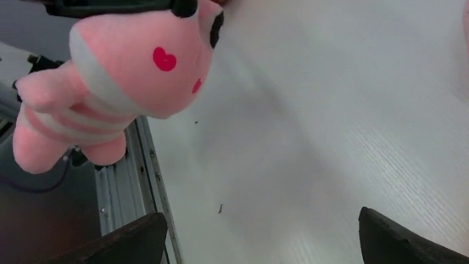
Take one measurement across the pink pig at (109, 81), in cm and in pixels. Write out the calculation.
True size ≈ 20.5 cm
Endpoints: (14, 156), (211, 2)
Size in the image = √((211 − 14)² + (156 − 2)²) = 250 px
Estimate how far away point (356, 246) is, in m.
0.306
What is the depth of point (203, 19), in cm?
24.7
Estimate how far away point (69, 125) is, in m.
0.261
